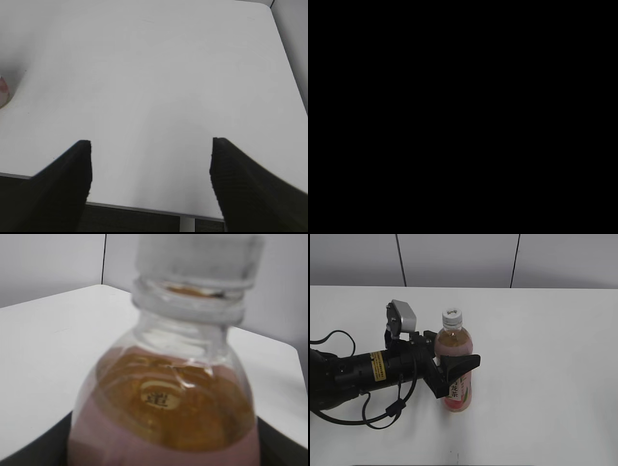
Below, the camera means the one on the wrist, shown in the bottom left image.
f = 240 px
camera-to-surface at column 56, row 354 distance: 0.361m
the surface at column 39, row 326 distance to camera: 0.426m
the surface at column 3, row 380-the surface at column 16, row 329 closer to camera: the surface at column 3, row 380
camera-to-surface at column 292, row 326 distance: 0.567m
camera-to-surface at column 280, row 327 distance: 0.581m
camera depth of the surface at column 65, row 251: 0.625m
